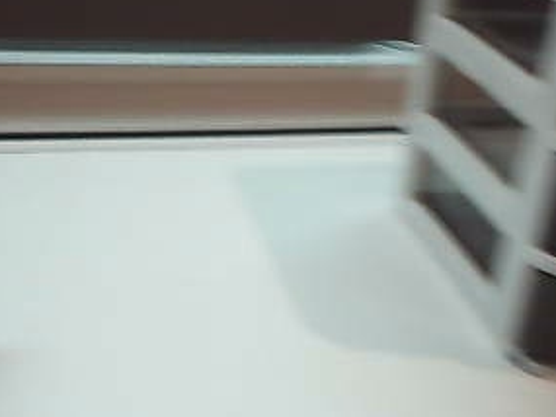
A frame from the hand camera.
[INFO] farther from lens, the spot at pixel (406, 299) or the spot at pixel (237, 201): the spot at pixel (237, 201)
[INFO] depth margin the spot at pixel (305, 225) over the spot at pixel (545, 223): 12.8 cm
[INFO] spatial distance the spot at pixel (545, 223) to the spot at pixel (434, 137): 10.9 cm
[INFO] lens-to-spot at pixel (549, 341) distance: 38.2 cm
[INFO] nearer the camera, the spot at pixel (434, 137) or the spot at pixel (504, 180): the spot at pixel (504, 180)
